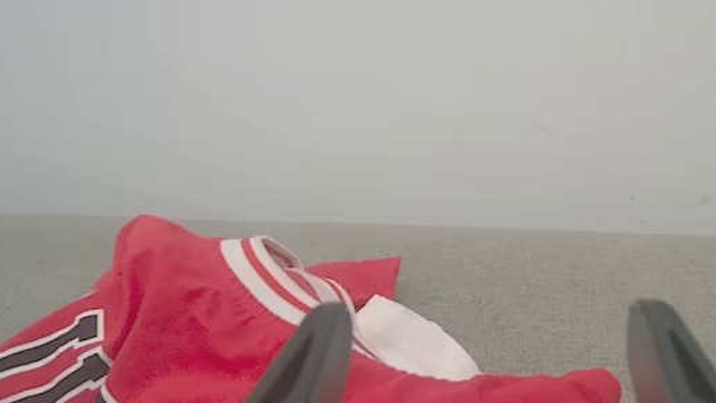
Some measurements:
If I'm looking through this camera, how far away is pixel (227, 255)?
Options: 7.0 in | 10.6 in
10.6 in

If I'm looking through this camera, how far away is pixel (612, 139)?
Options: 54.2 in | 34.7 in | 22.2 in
22.2 in

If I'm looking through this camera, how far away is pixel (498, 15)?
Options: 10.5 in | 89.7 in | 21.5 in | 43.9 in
21.5 in

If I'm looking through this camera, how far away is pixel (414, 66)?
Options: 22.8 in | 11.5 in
22.8 in

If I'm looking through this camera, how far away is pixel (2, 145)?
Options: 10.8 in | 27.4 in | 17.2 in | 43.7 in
27.4 in

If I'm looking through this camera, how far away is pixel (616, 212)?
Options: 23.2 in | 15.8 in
23.2 in

